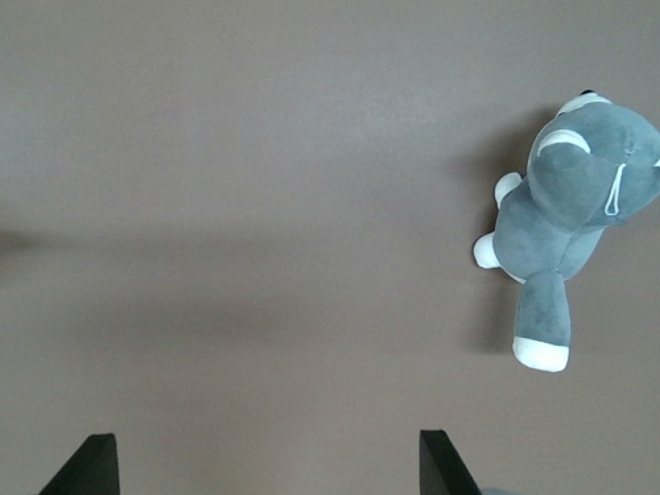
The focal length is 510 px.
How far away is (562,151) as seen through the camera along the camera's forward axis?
441 mm

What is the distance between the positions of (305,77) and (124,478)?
0.545 metres

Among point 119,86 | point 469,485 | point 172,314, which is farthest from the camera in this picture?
point 172,314

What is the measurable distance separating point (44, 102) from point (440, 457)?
59.3 centimetres

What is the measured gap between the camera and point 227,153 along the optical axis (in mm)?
576

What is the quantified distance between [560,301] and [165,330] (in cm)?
43.8

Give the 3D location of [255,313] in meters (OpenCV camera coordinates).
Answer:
(-0.090, 0.079, 0.608)

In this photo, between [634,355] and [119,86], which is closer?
[119,86]

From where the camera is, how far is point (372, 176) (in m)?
0.587

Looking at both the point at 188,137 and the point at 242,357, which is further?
the point at 242,357

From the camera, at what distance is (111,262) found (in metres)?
0.590

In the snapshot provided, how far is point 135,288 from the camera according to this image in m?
0.597

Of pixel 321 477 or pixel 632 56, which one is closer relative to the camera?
pixel 632 56

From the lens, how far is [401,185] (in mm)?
590

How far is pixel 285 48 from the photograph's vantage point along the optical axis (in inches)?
22.05

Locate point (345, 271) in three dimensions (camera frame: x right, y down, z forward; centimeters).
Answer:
(1.7, 2.8, 60.4)

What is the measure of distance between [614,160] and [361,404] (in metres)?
0.386

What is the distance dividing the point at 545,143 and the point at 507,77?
16.1cm

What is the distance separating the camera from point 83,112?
562mm

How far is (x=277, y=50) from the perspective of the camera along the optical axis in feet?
1.837

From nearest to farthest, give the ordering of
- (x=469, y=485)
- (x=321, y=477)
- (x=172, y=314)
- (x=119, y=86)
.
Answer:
(x=469, y=485) → (x=119, y=86) → (x=172, y=314) → (x=321, y=477)

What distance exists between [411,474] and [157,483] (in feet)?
1.067

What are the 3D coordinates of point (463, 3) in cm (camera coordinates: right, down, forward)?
(14.4, -26.4, 56.0)
